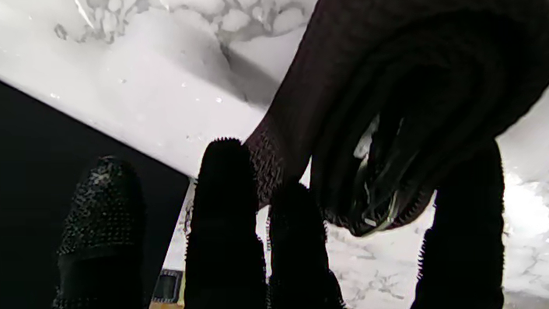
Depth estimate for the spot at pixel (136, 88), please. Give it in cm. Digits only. 18.5
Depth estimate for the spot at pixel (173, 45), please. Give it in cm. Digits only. 15.5
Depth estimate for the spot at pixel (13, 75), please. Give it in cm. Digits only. 19.3
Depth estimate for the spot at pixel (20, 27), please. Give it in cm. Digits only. 16.4
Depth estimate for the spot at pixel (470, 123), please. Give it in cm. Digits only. 10.5
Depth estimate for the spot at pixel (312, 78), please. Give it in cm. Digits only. 11.5
